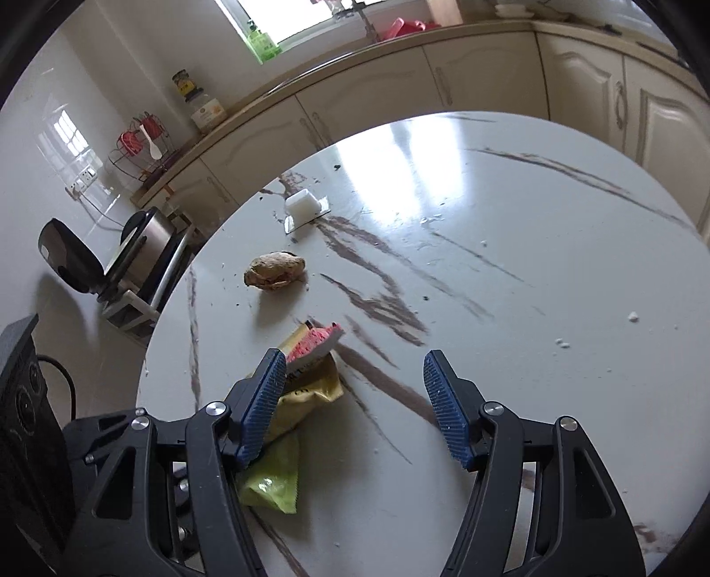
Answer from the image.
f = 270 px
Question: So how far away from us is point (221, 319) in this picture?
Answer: 22.5cm

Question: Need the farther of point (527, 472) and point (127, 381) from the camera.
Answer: point (127, 381)

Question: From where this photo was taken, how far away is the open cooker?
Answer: 62.0cm

